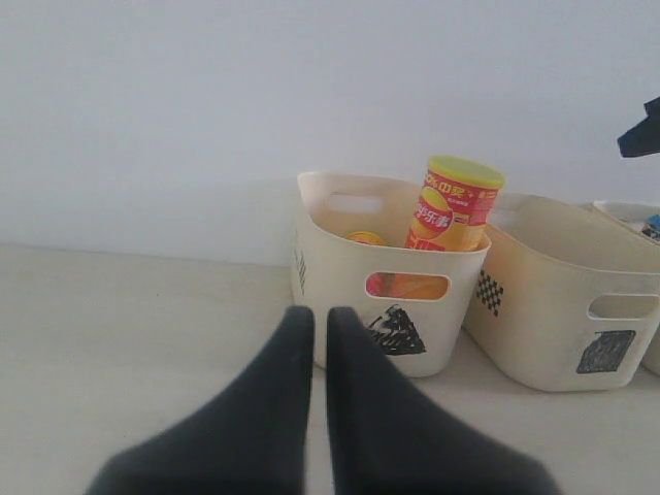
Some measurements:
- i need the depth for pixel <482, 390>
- About 49.3 cm
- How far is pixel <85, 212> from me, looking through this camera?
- About 63.6 cm
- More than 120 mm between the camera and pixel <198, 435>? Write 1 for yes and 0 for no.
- 0
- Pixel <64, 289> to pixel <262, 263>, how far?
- About 23.9 cm
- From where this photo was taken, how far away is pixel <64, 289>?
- About 56.9 cm
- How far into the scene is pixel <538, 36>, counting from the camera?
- About 62.1 cm
